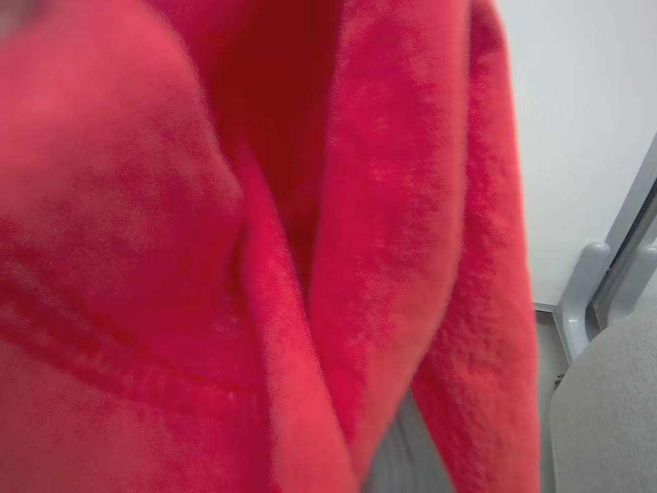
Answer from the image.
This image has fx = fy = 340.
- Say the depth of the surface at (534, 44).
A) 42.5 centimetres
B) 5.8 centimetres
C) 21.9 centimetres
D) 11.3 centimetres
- A
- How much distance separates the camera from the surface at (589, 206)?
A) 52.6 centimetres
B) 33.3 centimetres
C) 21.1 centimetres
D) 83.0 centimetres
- A
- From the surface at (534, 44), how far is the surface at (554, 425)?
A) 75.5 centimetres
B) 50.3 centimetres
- B
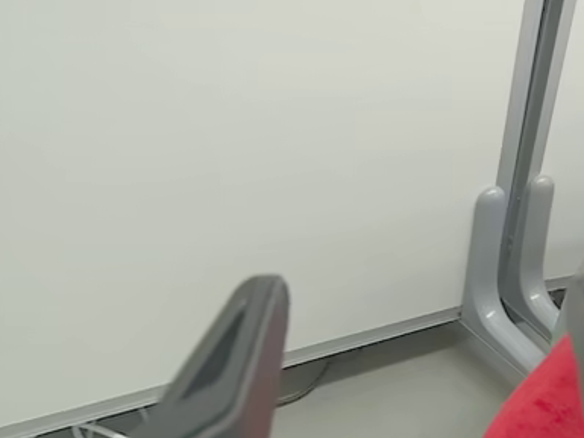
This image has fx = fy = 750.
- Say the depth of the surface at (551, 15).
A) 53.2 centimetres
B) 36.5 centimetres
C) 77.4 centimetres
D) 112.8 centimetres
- C
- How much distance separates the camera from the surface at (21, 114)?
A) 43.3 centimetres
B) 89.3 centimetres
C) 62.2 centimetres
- C
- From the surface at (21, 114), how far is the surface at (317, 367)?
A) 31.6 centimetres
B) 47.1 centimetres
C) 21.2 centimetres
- B
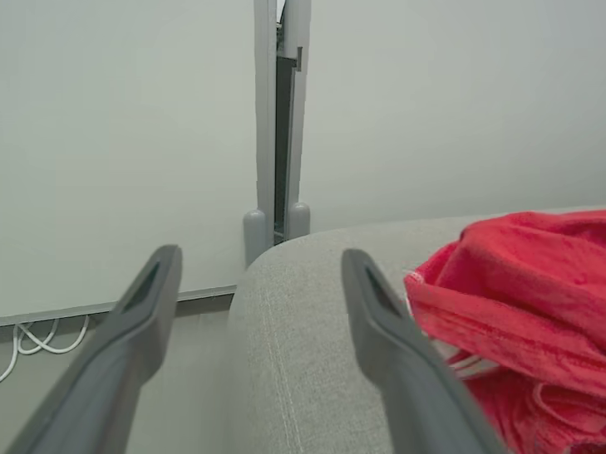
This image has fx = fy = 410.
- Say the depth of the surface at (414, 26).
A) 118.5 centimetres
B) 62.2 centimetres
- B
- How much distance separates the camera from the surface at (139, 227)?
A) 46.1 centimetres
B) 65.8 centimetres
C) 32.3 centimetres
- B
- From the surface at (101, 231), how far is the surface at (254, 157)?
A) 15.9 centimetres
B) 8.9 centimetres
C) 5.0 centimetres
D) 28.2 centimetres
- D
